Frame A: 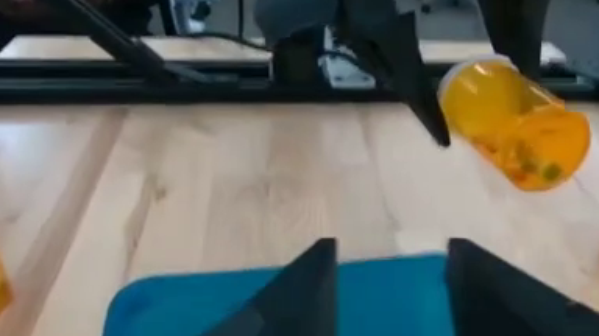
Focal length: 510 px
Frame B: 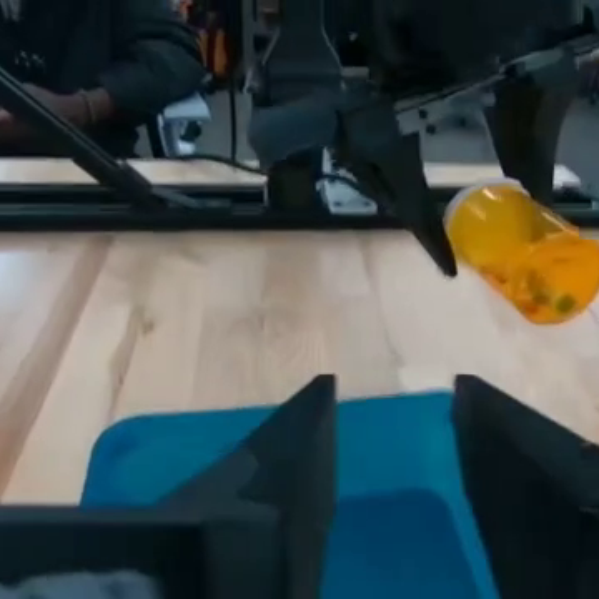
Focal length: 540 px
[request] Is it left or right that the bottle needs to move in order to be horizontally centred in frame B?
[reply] left
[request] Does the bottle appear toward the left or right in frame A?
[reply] right
